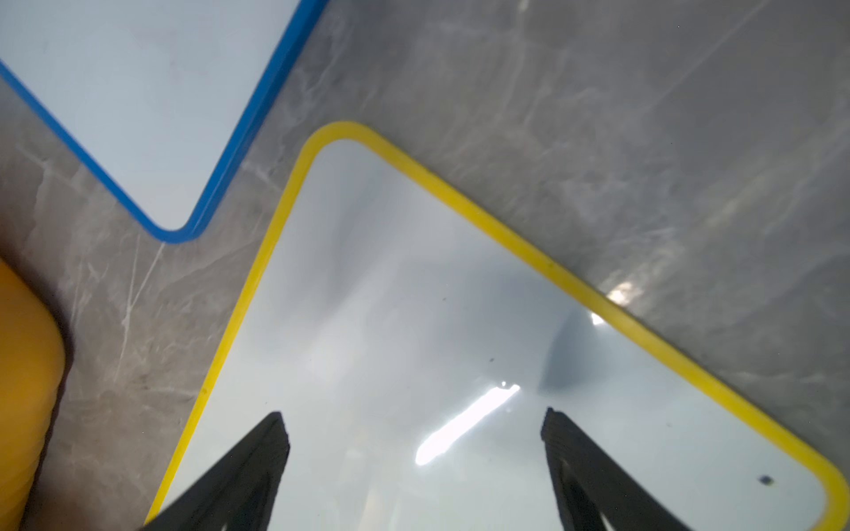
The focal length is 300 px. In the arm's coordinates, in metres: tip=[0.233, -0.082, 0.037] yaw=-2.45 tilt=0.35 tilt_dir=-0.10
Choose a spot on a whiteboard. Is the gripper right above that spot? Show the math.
Whiteboard: pixel (405, 319)
Where the gripper would land: (436, 376)
Error right in the picture ≈ -0.013 m
Error up in the picture ≈ 0.022 m
Picture right, in the arm's axes = (cos(yaw), sin(yaw)) = (cos(-2.45), sin(-2.45)) = (-0.770, -0.638)
Picture up, in the arm's axes = (-sin(yaw), cos(yaw)) = (0.638, -0.770)
Move = error right × picture right + error up × picture up = -0.013 × (-0.770, -0.638) + 0.022 × (0.638, -0.770) = (0.024, -0.009) m
Target = tip + move = (0.233, -0.082) + (0.024, -0.009) = (0.257, -0.091) m
Length of the move = √(0.024² + (-0.009)²) = 0.026 m
Lined up (within 0.02 m)? 0.026 ≥ 0.02, so no
